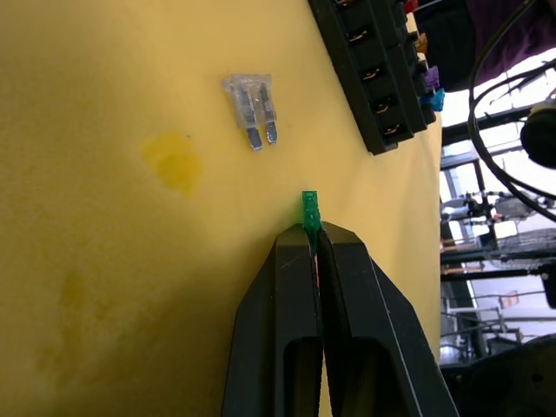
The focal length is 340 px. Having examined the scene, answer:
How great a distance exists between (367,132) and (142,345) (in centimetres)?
15.1

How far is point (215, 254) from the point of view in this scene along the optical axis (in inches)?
3.04

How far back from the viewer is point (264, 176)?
3.86 inches

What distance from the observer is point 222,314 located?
0.246 ft

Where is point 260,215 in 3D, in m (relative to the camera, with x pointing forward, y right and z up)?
(0.093, -0.004, -0.002)

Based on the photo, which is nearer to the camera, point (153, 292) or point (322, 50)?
point (153, 292)

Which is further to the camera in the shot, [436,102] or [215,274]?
[436,102]

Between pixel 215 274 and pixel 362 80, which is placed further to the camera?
pixel 362 80

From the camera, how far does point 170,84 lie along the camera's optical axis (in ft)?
0.251

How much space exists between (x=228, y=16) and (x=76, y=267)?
8.2 cm

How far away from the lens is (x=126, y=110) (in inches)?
2.63

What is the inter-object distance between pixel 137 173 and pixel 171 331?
3.2 centimetres

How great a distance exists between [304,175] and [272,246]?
33mm

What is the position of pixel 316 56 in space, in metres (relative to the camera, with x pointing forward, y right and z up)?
(0.148, 0.018, 0.066)

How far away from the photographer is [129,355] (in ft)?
0.198

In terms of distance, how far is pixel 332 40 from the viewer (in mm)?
155

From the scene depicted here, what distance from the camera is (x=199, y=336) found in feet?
0.229

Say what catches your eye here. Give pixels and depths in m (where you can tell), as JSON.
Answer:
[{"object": "green fuse", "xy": [311, 213], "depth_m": 0.103}, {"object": "fuse box", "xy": [368, 69], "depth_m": 0.162}, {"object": "clear fuse", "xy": [252, 109]}]
